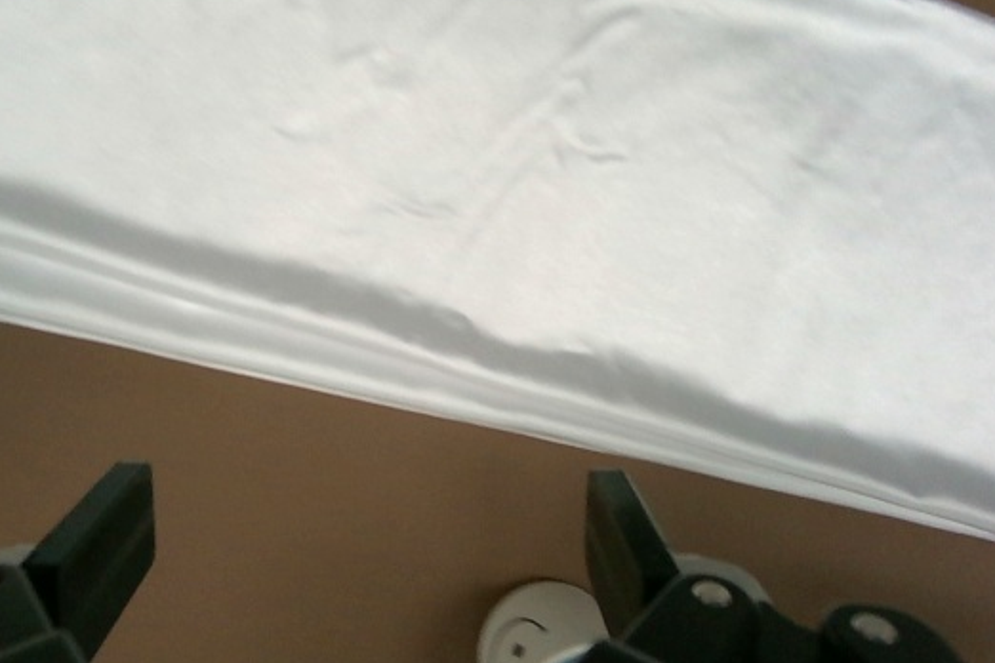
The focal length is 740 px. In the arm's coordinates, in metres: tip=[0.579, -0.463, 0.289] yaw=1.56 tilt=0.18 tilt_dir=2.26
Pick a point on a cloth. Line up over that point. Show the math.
Cloth: pixel (412, 101)
Going straight down, the gripper lands at: (335, 342)
Error right in the image ≈ 0.049 m
Error up in the image ≈ 0.147 m
Image right, in the arm's axes = (cos(yaw), sin(yaw)) = (cos(1.56), sin(1.56)) = (0.011, 1.000)
Image up, in the arm's axes = (-sin(yaw), cos(yaw)) = (-1.000, 0.011)
Move = error right × image right + error up × image up = 0.049 × (0.011, 1.000) + 0.147 × (-1.000, 0.011) = (-0.146, 0.051) m
Goal = tip + move = (0.579, -0.463) + (-0.146, 0.051) = (0.433, -0.412) m
Length of the move = √((-0.146)² + 0.051²) = 0.155 m
Lined up to begin with (within 0.02 m)? 0.155 ≥ 0.02, so no
